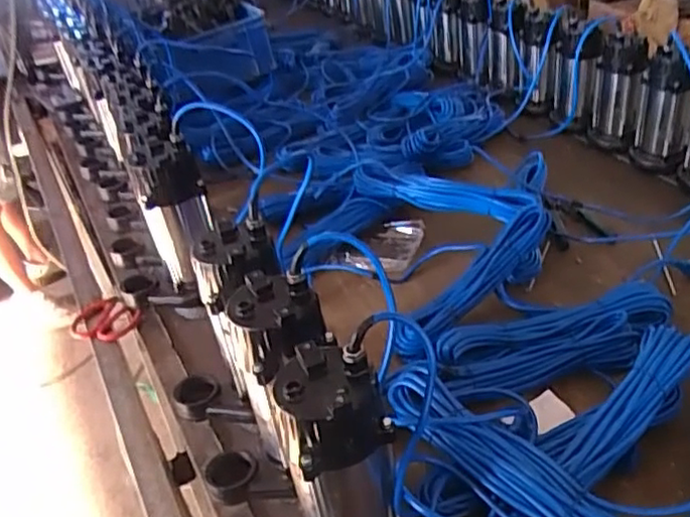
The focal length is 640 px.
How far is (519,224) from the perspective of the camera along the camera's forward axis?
1.041 m

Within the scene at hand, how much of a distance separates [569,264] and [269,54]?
3.523ft

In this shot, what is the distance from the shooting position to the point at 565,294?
1098mm

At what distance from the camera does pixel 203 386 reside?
0.857 m

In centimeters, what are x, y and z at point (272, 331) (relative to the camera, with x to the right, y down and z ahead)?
(-6.6, 7.1, 63.0)

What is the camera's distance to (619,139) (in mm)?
1422

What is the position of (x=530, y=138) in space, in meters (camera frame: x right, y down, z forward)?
(0.449, -0.287, 1.512)

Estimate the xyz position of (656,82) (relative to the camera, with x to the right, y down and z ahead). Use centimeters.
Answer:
(64.2, -36.4, 126.5)

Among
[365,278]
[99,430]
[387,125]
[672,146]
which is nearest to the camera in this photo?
[365,278]

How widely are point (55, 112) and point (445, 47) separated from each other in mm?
1067

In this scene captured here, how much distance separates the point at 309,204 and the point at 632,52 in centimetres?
76.1

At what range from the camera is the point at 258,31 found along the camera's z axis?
71.24 inches

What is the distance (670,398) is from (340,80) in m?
1.386

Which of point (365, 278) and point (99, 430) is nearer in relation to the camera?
point (365, 278)

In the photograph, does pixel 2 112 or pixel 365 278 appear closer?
pixel 365 278

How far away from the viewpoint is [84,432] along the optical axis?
2148 mm

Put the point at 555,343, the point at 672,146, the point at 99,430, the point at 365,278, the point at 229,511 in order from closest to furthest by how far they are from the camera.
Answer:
the point at 229,511
the point at 555,343
the point at 365,278
the point at 672,146
the point at 99,430

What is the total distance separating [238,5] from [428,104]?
2.131 feet

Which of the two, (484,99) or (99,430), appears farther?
(99,430)

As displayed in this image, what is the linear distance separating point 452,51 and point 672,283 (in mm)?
1176

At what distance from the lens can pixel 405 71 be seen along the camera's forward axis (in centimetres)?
174.4

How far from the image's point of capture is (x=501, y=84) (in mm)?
1822

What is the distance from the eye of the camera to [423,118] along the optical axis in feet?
5.090
